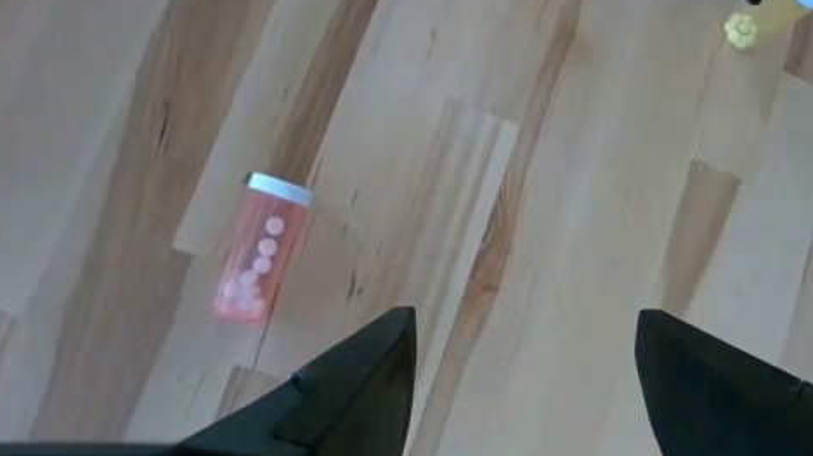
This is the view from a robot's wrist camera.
Tapping the pink vial on its right edge sends it which way, away from the centre or toward the centre of the image? away from the centre
Facing the same way as the lens, would the pink vial be off to your right or left? left
